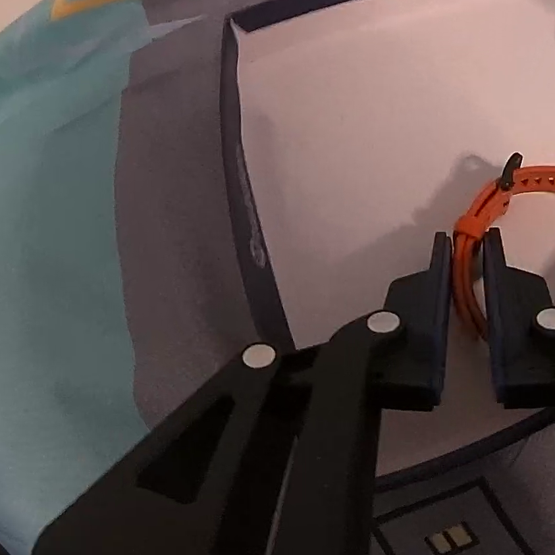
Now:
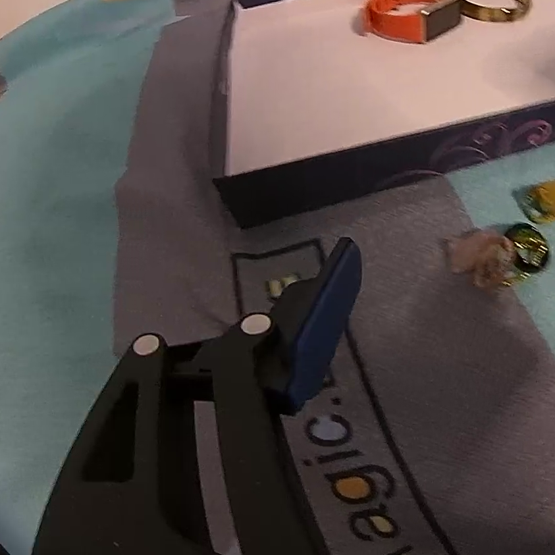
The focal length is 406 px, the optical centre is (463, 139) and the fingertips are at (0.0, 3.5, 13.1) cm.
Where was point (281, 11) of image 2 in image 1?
[304, 33]
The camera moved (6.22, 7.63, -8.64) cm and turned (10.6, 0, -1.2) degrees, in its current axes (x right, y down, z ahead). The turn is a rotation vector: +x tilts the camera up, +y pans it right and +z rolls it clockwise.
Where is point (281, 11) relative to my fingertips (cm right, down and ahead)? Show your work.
In image 1: (304, 33)
Lens distortion: too large to triangulate
Depth ~ 26.9 cm
Right of the camera ~ -13.5 cm
Down from the camera ~ -9.5 cm
Offset = (right, down, depth) - fingertips = (-13.5, -9.5, 26.9) - (0.0, 3.5, 13.1) = (-13.5, -13.0, 13.8) cm
If I closed now, would that point be between the fingertips? no
